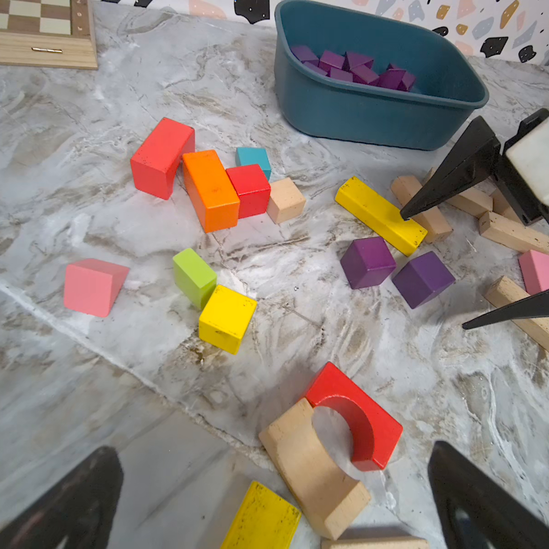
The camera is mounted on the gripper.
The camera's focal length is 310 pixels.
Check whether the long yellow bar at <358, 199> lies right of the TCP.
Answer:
yes
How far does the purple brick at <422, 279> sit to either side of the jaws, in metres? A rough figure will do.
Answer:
right: 0.12 metres
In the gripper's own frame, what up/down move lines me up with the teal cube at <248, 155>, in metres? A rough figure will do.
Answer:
up: 0.06 metres
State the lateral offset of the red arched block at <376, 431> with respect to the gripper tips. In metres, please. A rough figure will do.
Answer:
right: 0.06 metres
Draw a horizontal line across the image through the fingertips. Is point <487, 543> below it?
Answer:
yes
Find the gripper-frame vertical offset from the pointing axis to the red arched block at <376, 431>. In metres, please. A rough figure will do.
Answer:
down: 0.07 metres
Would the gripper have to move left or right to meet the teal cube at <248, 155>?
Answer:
left
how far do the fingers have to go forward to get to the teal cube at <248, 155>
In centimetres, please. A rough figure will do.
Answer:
approx. 25 centimetres
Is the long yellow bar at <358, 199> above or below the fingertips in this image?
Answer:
above
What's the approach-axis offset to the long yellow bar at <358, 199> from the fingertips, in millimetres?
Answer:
approx. 237 millimetres
